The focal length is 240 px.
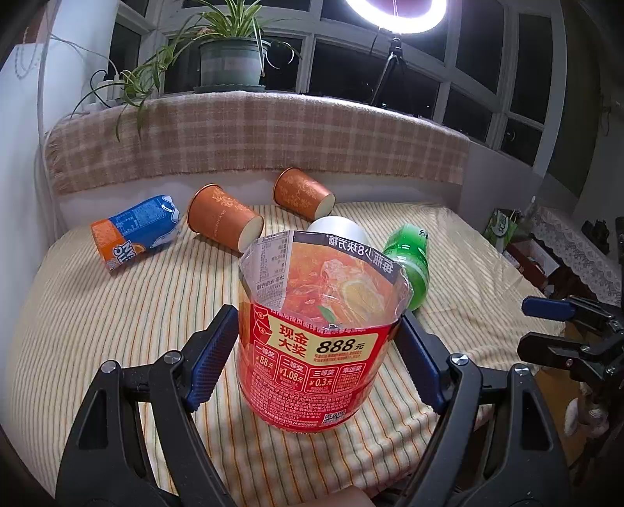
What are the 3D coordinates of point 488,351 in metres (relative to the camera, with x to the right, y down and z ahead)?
(0.196, 0.116, 0.199)

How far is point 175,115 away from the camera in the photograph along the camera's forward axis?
0.28 metres

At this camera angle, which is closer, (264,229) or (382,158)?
(264,229)

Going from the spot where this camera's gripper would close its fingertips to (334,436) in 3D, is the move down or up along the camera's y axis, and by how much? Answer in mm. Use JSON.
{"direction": "down", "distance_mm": 101}

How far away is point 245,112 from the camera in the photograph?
31.5 centimetres

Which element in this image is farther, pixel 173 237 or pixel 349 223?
pixel 173 237

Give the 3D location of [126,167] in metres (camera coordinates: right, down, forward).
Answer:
(-0.307, -0.131, 0.289)

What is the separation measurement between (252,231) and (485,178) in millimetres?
682

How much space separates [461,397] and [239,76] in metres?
0.50

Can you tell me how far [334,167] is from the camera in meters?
0.41

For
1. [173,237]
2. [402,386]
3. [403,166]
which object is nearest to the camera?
[402,386]

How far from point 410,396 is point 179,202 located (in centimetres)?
42.4

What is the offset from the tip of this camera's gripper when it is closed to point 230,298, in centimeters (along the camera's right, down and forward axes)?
(-8.5, 1.7, 10.2)

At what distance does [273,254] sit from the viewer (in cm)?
11.3

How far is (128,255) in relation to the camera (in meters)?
0.23

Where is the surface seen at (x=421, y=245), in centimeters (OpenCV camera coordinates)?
(12.5, -0.4, 25.9)

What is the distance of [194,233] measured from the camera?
1.029 feet

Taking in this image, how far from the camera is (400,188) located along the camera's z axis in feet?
1.61

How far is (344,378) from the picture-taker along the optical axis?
0.09 metres

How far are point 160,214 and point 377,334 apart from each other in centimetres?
28.4

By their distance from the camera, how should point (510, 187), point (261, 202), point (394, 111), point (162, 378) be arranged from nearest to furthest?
point (162, 378)
point (261, 202)
point (510, 187)
point (394, 111)

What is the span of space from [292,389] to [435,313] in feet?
0.73

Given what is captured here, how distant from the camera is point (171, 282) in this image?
0.23 m

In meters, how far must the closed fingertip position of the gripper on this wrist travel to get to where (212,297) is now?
0.14

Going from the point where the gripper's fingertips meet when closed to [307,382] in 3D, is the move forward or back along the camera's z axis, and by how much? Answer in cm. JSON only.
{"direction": "back", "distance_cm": 4.6}

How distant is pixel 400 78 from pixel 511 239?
1.02 meters
